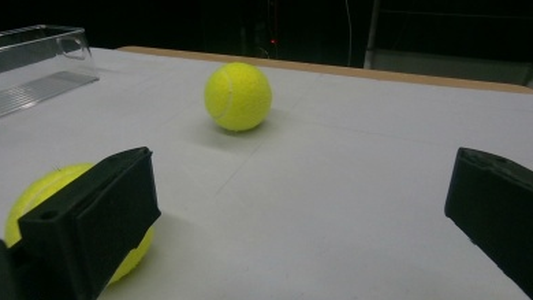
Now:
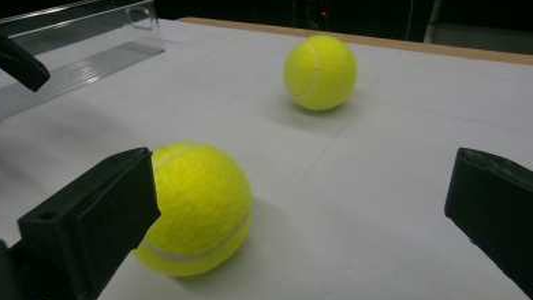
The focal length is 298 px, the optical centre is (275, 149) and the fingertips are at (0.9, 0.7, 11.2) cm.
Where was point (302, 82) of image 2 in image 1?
[219, 105]
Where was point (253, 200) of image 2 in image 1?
[166, 217]
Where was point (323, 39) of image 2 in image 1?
[237, 65]
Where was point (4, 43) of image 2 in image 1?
out of view
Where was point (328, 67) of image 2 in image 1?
[241, 91]
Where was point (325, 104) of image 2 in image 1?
[243, 125]
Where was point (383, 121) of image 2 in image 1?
[298, 138]
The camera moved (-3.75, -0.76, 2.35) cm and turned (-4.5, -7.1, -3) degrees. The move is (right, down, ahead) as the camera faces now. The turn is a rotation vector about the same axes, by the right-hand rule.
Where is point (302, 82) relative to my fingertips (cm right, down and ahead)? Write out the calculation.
In image 1: (219, 105)
Lens distortion: small
Corrected for the turn = (219, 105) rotated by (4.5, 7.1, 3) degrees = (259, 80)
Parallax in x = 259 - 302 = -43 px
Pixels from centre = 259 - 275 = -16 px
Depth = (focal length * move right - pixels from centre * move ahead) / parallax = (298 * (-3.75) - (-16) * 2.35) / (-43) = (-1117.5 - (-37.6)) / (-43) = -1079.9 / (-43) = 25.1 cm
Right of the camera = (x - centre x) * depth / focal length = (302 - 275) * 25.1 / 298 = 2.3 cm
Down from the camera = (y - centre y) * depth / focal length = (82 - 149) * 25.1 / 298 = -5.6 cm
Offset = (right, down, depth) - fingertips = (2.3, -5.6, 25.1) - (0.9, 0.7, 11.2) = (1.4, -6.3, 13.9) cm
Would the fingertips close on that exact spot? no
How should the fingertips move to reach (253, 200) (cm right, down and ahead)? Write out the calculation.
In image 1: (166, 217)
Lens distortion: small
Corrected for the turn = (166, 217) rotated by (4.5, 7.1, 3) degrees = (205, 186)
Parallax in x = 205 - 253 = -48 px
Pixels from centre = 205 - 275 = -70 px
Depth = (focal length * move right - pixels from centre * move ahead) / parallax = (298 * (-3.75) - (-70) * 2.35) / (-48) = (-1117.5 - (-164.5)) / (-48) = -953 / (-48) = 19.9 cm
Right of the camera = (x - centre x) * depth / focal length = (253 - 275) * 19.9 / 298 = -1.5 cm
Down from the camera = (y - centre y) * depth / focal length = (200 - 149) * 19.9 / 298 = 3.4 cm
Offset = (right, down, depth) - fingertips = (-1.5, 3.4, 19.9) - (0.9, 0.7, 11.2) = (-2.4, 2.7, 8.7) cm
Would the fingertips close on that exact spot? no
